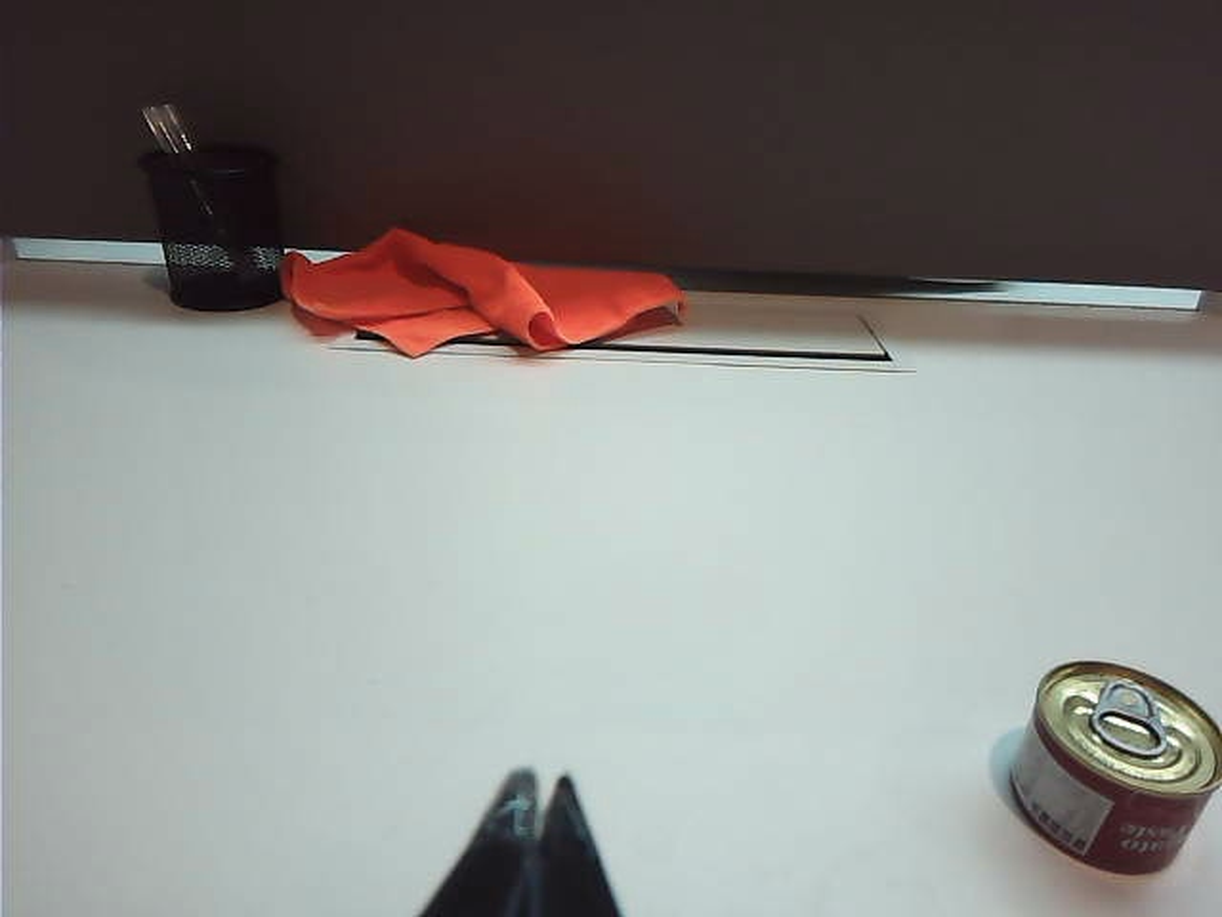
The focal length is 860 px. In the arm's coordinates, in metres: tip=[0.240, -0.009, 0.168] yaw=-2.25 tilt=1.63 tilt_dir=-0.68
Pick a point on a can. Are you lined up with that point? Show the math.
Can: pixel (1112, 767)
Spot straight below the gripper: below the picture
Error right in the picture: about 0.152 m
Error up in the picture: about 0.120 m
Picture right, in the arm's axes = (cos(yaw), sin(yaw)) = (cos(-2.25), sin(-2.25)) = (-0.628, -0.778)
Picture up, in the arm's axes = (-sin(yaw), cos(yaw)) = (0.778, -0.628)
Move = error right * picture right + error up * picture up = 0.152 * (-0.628, -0.778) + 0.120 * (0.778, -0.628) = (-0.002, -0.194) m
New position = tip + move = (0.240, -0.009) + (-0.002, -0.194) = (0.238, -0.203) m
Distance to move = sqrt((-0.002)^2 + (-0.194)^2) = 0.194 m
Lined up (within 0.02 m)? 0.194 >= 0.02, so no
